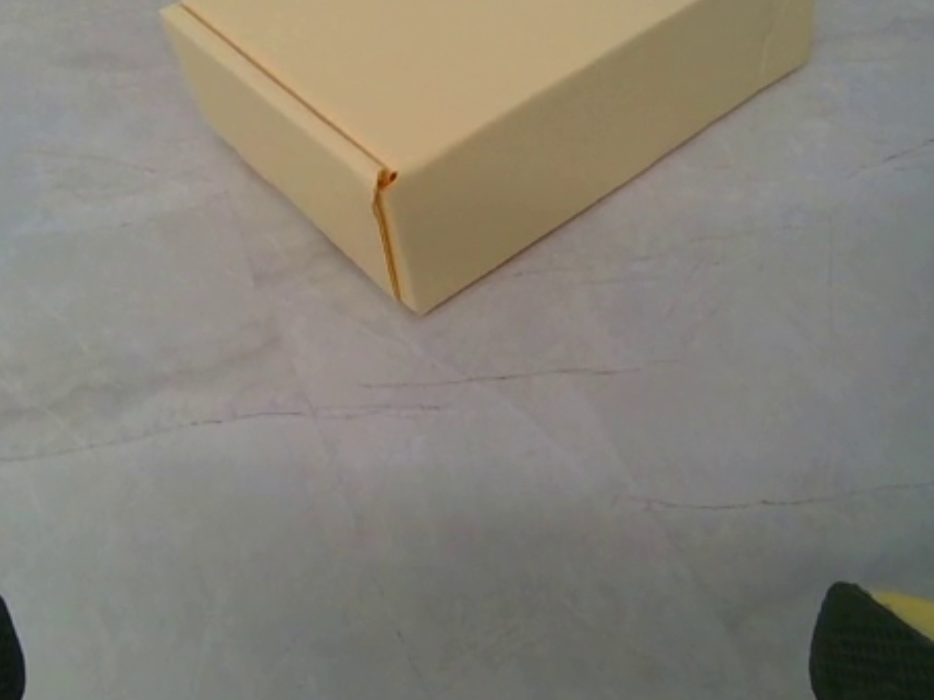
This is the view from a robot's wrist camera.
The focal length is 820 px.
The side offset from the fingertips to the box @ 457,67 works out to 11 mm to the right.
The gripper's remaining advance to be level with the box @ 457,67 is 134 mm.
For the jaws to point directly at the box @ 457,67, the camera frame direction is up.
